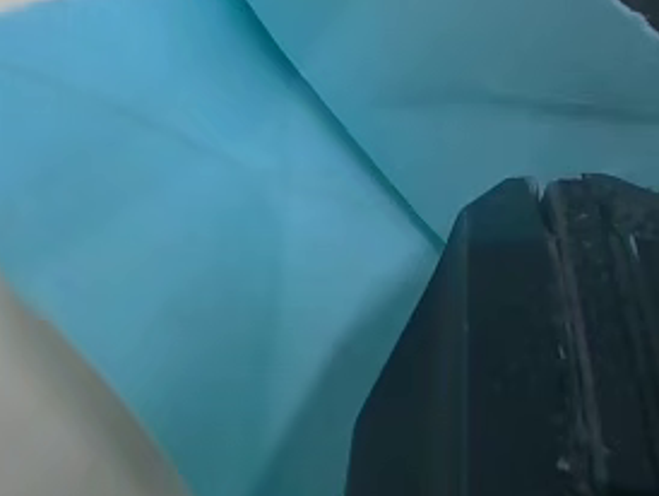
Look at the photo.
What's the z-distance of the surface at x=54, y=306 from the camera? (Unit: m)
around 0.107 m
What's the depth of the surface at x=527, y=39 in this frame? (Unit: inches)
around 3.8 in
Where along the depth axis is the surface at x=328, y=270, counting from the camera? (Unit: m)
around 0.109 m
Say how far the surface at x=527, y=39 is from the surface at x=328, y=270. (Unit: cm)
around 3.4 cm
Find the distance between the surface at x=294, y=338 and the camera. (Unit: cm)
around 10.5 cm
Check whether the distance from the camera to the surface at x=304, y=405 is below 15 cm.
yes
